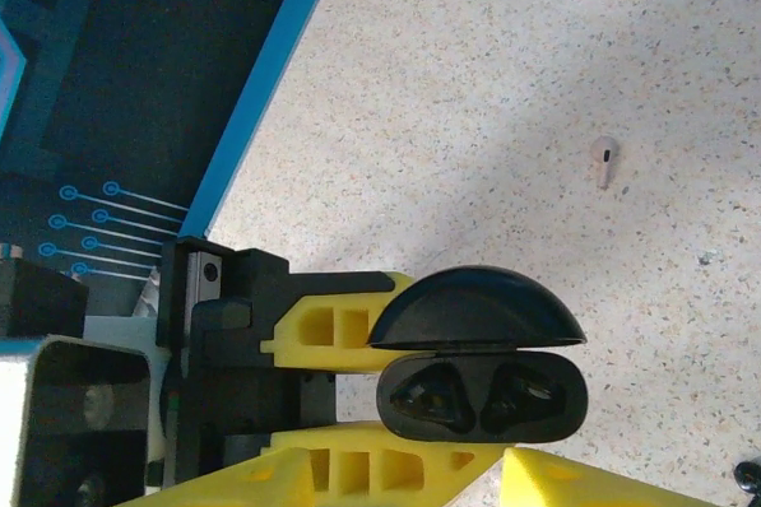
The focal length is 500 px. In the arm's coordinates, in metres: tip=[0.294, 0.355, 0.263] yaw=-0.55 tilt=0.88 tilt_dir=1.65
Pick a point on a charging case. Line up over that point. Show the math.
Charging case: pixel (485, 403)
Spot straight below the gripper: (476, 456)
Error right in the picture ≈ 0.004 m
Error up in the picture ≈ 0.012 m
Picture right, in the arm's axes = (cos(yaw), sin(yaw)) = (cos(-0.55), sin(-0.55)) = (0.853, -0.523)
Picture up, in the arm's axes = (-sin(yaw), cos(yaw)) = (0.523, 0.853)
Move = error right × picture right + error up × picture up = 0.004 × (0.853, -0.523) + 0.012 × (0.523, 0.853) = (0.010, 0.008) m
Target = tip + move = (0.294, 0.355) + (0.010, 0.008) = (0.304, 0.363) m
Length of the move = √(0.010² + 0.008²) = 0.013 m
Lined up already (within 0.02 m)? 0.013 < 0.02, so yes
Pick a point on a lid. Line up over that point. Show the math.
Lid: pixel (476, 305)
Spot straight below the gripper: (476, 456)
Error right in the picture ≈ 0.011 m
Error up in the picture ≈ 0.031 m
Picture right, in the arm's axes = (cos(yaw), sin(yaw)) = (cos(-0.55), sin(-0.55)) = (0.853, -0.523)
Picture up, in the arm's axes = (-sin(yaw), cos(yaw)) = (0.523, 0.853)
Move = error right × picture right + error up × picture up = 0.011 × (0.853, -0.523) + 0.031 × (0.523, 0.853) = (0.026, 0.021) m
Target = tip + move = (0.294, 0.355) + (0.026, 0.021) = (0.320, 0.376) m
Length of the move = √(0.026² + 0.021²) = 0.033 m
Lined up already (within 0.02 m)? 0.033 ≥ 0.02, so no
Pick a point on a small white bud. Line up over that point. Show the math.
Small white bud: pixel (603, 163)
Spot straight below the gripper: (476, 456)
Error right in the picture ≈ -0.009 m (as if seen from straight overhead; perspective puts the point's pixel right of the landing spot)
Error up in the picture ≈ 0.159 m
Picture right, in the arm's axes = (cos(yaw), sin(yaw)) = (cos(-0.55), sin(-0.55)) = (0.853, -0.523)
Picture up, in the arm's axes = (-sin(yaw), cos(yaw)) = (0.523, 0.853)
Move = error right × picture right + error up × picture up = -0.009 × (0.853, -0.523) + 0.159 × (0.523, 0.853) = (0.075, 0.140) m
Target = tip + move = (0.294, 0.355) + (0.075, 0.140) = (0.369, 0.495) m
Length of the move = √(0.075² + 0.140²) = 0.159 m
Lined up already (within 0.02 m)? 0.159 ≥ 0.02, so no
